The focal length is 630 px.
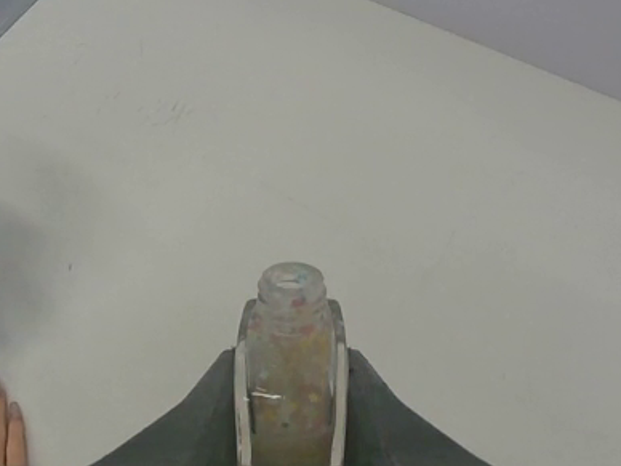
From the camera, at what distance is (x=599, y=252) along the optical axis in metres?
0.554

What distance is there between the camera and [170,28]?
2.420 feet

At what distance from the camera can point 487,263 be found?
56.0 centimetres

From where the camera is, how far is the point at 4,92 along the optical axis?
2.367ft

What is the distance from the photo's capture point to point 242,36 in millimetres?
718

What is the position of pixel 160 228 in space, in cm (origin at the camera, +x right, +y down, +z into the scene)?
(-14.7, -0.4, 61.2)

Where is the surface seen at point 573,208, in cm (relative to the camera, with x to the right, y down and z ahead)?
(23.9, -2.1, 57.5)

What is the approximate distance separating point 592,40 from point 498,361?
309 millimetres

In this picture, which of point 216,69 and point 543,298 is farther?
point 216,69

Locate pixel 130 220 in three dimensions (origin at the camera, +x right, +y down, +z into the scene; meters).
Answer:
(-0.179, -0.012, 0.620)

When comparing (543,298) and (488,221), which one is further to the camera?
(488,221)

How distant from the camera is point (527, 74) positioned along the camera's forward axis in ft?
2.131

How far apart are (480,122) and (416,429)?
0.573m

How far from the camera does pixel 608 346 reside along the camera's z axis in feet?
1.695

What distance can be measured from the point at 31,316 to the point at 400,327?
13.66 inches

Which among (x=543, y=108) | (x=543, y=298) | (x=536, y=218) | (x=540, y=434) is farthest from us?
(x=543, y=108)

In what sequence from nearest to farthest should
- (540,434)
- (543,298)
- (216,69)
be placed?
(540,434), (543,298), (216,69)

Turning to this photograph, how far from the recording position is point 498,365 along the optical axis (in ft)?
1.698

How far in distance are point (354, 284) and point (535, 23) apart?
30.4cm

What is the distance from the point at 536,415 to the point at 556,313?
0.091 m

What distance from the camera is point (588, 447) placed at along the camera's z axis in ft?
1.580

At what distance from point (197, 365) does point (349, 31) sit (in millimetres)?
398

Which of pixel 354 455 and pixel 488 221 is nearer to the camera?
pixel 354 455
